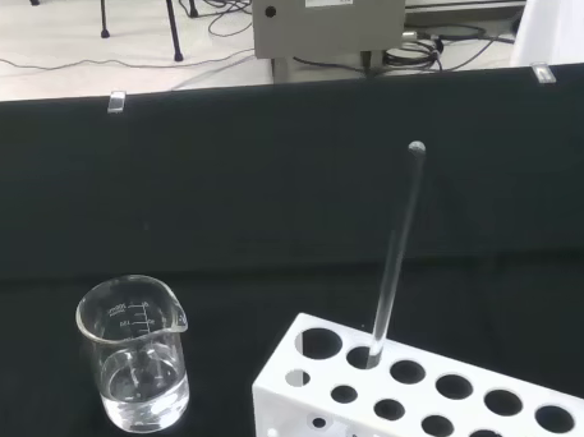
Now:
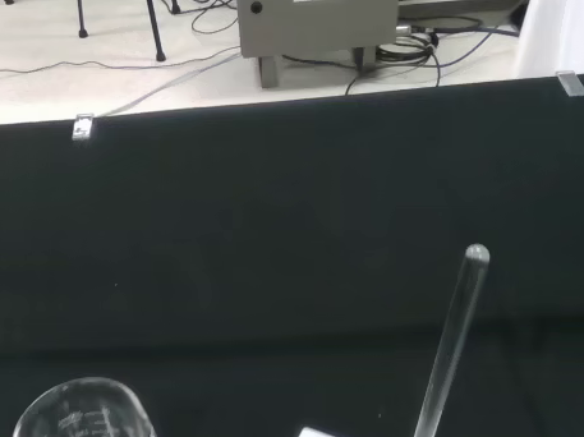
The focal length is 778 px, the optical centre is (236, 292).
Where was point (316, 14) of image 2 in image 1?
[326, 19]
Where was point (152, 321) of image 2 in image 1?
[178, 254]
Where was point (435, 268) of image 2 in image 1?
[415, 217]
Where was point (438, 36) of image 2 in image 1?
[443, 43]
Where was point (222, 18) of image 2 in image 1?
[238, 22]
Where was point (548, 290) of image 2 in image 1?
[508, 234]
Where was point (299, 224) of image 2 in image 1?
[303, 181]
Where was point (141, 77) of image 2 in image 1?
[159, 75]
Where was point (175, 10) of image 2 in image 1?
[193, 14]
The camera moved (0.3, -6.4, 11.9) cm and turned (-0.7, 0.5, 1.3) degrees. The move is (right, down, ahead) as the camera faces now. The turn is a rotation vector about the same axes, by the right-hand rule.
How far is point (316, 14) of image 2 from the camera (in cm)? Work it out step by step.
In image 1: (326, 19)
Lens distortion: small
With the camera's turn undone = (326, 19) rotated by (0.7, -0.5, -1.3) degrees = (313, 7)
Disparity in y = 7 - 14 = -7 px, too small to triangulate
Estimated depth ≈ 218.2 cm
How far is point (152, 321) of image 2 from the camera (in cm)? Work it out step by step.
In image 1: (178, 254)
Lens distortion: small
With the camera's turn undone = (178, 254) rotated by (0.7, -0.5, -1.3) degrees = (170, 246)
Disparity in y = 246 - 321 = -75 px
Pixels from centre = 246 - 292 = -46 px
Depth = (focal length * move down - pixels from centre * move ahead) / disparity = (778 * (-6.4) - (-46) * 11.9) / (-75) = (-4979.2 - (-547.4)) / (-75) = -4431.8 / (-75) = 59.1 cm
